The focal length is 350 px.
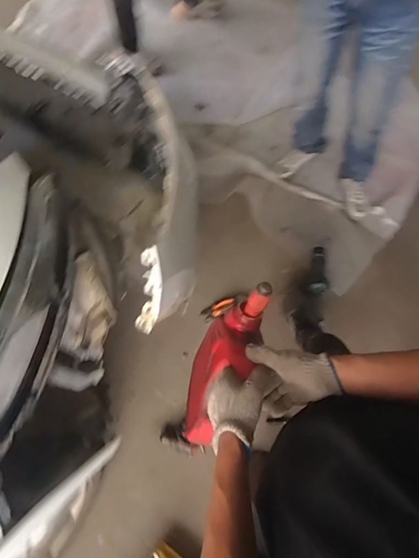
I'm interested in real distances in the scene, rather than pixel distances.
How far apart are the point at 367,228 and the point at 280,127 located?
1.935 feet

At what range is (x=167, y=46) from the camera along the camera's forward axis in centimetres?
187.1

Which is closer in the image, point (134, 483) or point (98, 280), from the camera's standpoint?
point (98, 280)

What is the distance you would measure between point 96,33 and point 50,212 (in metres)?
1.602

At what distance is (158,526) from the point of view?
1.208 meters

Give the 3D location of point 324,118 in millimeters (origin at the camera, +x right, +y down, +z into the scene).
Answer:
(484, -679, 1492)

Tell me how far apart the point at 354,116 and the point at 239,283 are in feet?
2.487

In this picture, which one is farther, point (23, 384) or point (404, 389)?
point (23, 384)

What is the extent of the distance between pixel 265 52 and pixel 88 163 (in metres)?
1.361

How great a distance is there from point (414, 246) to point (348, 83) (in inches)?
29.91

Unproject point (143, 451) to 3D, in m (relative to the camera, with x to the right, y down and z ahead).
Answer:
(-0.239, 0.625, 1.277)

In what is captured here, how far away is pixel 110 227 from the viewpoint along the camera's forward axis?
135.5 cm

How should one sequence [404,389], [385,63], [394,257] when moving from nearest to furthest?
1. [404,389]
2. [385,63]
3. [394,257]

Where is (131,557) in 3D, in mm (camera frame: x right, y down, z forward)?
(-265, 952, 1206)

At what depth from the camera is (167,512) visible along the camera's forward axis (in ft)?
4.022

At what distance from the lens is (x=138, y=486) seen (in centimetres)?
124.3

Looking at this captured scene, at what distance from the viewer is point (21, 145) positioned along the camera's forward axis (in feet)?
4.636

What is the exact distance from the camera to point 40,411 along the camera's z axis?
82.3 cm

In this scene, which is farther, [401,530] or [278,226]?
[278,226]

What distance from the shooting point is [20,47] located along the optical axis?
4.153 feet

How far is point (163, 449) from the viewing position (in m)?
1.286

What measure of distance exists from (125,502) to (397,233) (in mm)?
1510

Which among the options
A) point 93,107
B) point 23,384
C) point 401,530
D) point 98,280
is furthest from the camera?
point 93,107
